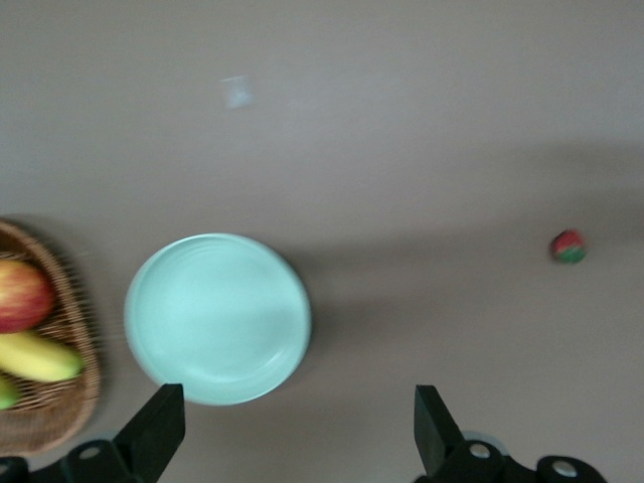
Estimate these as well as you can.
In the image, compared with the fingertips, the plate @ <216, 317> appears higher.
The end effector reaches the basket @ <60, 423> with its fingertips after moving 30 cm to the left, 17 cm down and 27 cm forward.
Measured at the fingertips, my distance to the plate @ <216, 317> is 31 cm.
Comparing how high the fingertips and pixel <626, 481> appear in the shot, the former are higher.
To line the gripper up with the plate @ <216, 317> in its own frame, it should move 11 cm to the left and 4 cm down.
